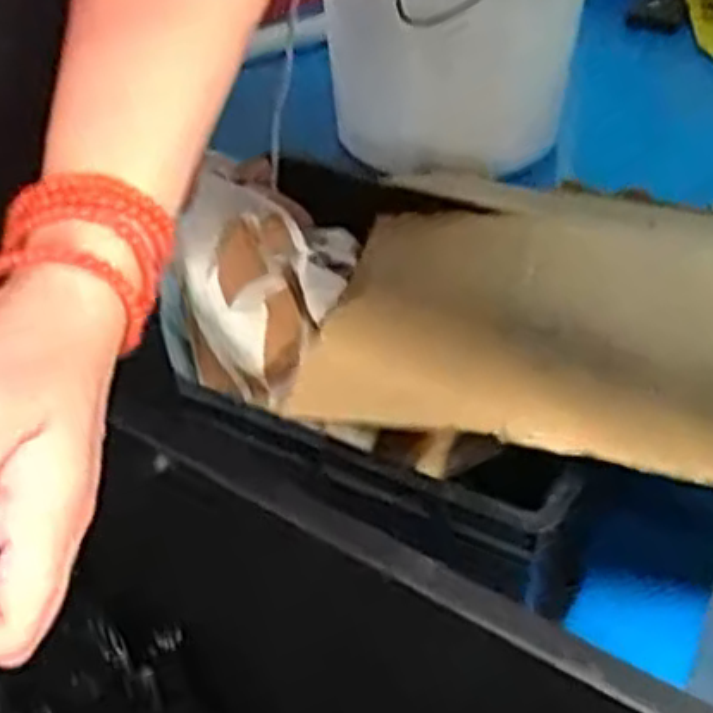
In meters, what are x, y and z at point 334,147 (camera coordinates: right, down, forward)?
(-0.036, -0.352, 1.777)

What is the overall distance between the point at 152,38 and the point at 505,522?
1.838 ft

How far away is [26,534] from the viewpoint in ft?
1.00

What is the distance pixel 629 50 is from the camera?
86.95 inches

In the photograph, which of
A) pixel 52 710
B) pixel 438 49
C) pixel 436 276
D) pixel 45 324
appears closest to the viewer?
pixel 45 324

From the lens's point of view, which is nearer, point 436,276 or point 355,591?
point 355,591

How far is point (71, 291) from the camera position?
331mm

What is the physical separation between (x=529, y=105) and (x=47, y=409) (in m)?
1.46

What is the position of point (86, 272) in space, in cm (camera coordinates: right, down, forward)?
(-8.6, -2.7, 33.6)

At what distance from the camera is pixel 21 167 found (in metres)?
0.48

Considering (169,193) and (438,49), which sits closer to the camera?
(169,193)

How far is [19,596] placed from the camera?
301 mm

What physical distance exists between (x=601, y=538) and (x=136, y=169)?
841 millimetres

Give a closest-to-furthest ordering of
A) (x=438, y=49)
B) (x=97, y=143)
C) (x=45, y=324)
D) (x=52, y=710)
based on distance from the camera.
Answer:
(x=45, y=324), (x=97, y=143), (x=52, y=710), (x=438, y=49)

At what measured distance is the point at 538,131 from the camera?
1.66 meters

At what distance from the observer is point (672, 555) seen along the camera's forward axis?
1.05 m

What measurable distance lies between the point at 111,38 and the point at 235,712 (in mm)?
385

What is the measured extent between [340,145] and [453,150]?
226mm

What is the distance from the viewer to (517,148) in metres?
1.65

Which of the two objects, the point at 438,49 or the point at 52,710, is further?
the point at 438,49

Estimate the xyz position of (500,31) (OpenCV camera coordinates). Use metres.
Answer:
(0.223, -0.504, 1.640)

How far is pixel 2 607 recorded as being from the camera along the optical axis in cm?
30.1

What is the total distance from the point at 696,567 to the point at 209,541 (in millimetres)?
600
